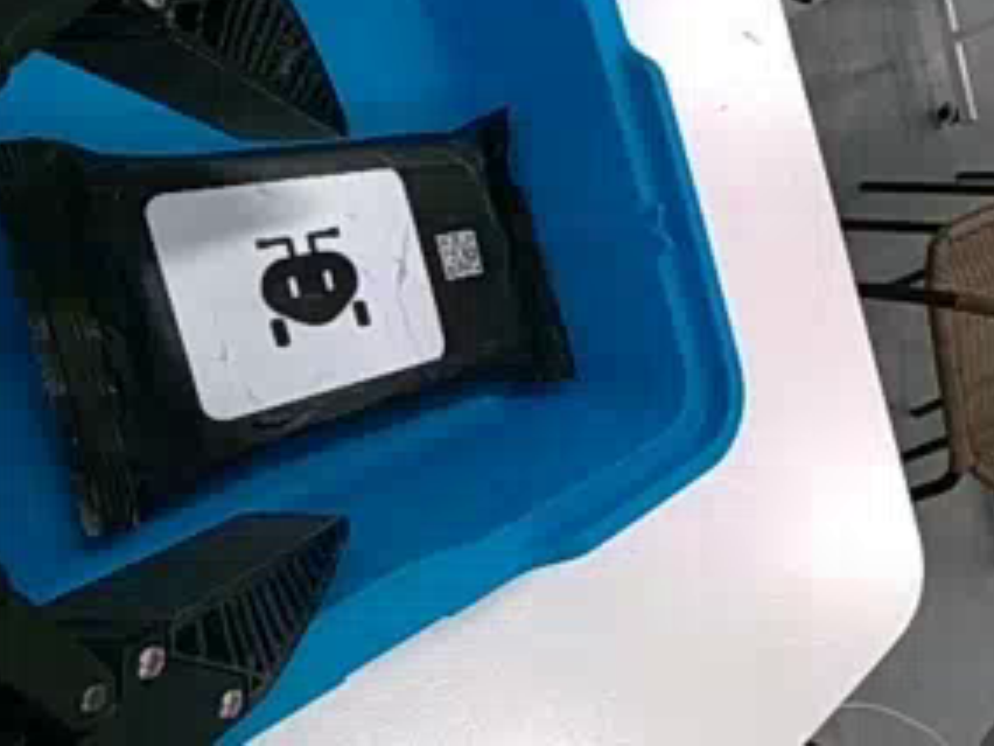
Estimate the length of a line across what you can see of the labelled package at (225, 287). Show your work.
Real size ≈ 13.5 cm
Endpoints: (38, 342), (522, 202)
Size in the image = √((522 - 38)² + (342 - 202)²) = 504 px
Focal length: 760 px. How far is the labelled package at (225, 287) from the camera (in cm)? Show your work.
Depth = focal length × real size / size in the image = 760 × 13.5 / 504 = 20.4 cm
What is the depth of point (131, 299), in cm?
17.7
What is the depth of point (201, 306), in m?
0.18
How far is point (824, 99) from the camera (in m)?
1.73
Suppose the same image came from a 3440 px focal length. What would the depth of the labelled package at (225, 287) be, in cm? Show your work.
Depth = focal length × real size / size in the image = 3440 × 13.5 / 504 = 92.1 cm
